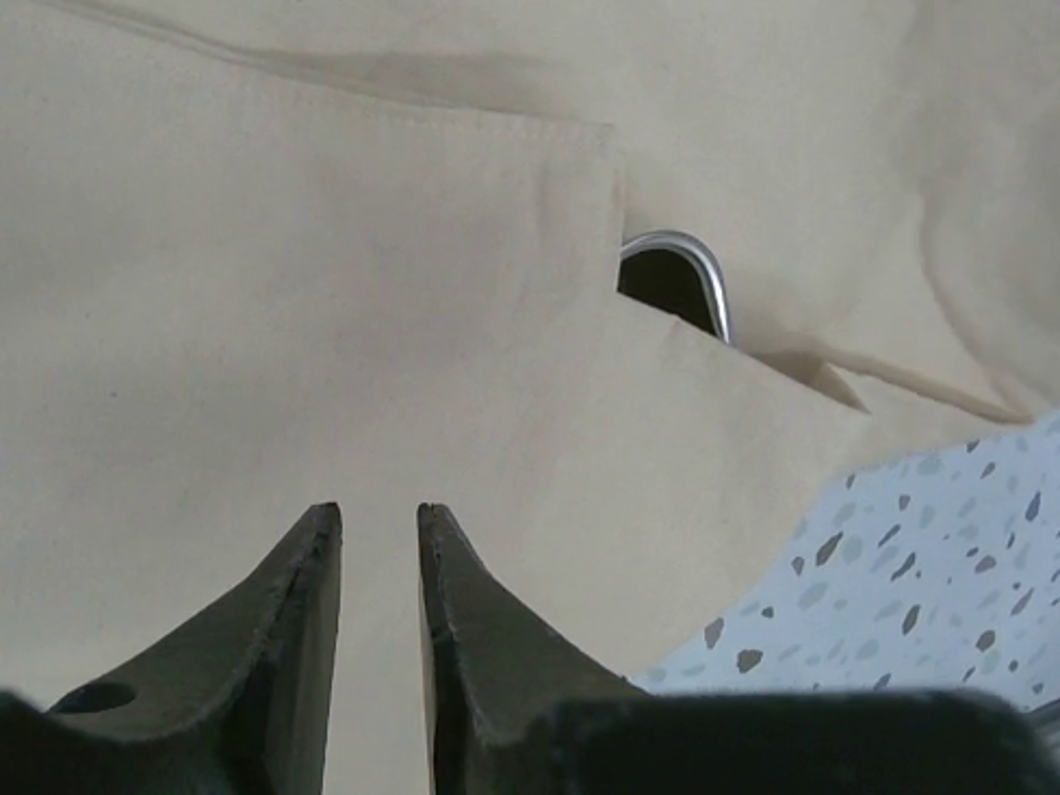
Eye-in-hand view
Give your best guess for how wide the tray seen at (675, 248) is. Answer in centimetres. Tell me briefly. From the image, the width of the tray seen at (675, 248) is estimated at 2.4 centimetres.
